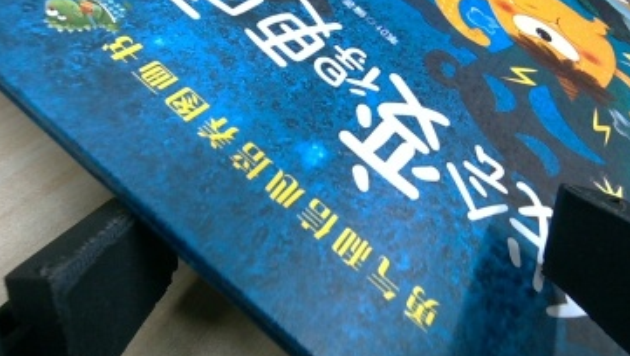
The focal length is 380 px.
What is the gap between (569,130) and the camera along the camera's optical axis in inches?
5.30

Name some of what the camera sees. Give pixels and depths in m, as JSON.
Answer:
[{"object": "blue picture book", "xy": [323, 136], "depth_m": 0.089}]

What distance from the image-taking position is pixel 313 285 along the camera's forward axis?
7.1 cm

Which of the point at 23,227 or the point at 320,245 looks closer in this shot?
the point at 320,245

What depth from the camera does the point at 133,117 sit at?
0.250ft

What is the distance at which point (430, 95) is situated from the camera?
0.112m

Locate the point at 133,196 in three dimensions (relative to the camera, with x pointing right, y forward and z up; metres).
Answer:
(-0.033, 0.069, -0.003)

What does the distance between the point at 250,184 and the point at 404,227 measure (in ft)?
0.115

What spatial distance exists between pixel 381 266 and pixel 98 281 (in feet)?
0.166

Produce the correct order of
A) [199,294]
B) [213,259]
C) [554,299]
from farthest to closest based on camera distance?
[199,294] > [554,299] > [213,259]

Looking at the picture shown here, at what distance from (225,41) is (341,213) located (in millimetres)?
52

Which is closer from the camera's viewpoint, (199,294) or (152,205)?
(152,205)

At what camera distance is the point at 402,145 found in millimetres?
96

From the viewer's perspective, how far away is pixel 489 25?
16.0 centimetres

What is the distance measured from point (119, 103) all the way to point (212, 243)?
35mm

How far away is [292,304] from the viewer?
0.224 ft

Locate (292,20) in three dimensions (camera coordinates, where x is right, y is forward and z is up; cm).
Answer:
(-0.6, 10.7, 4.5)

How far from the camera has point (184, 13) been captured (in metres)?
0.095
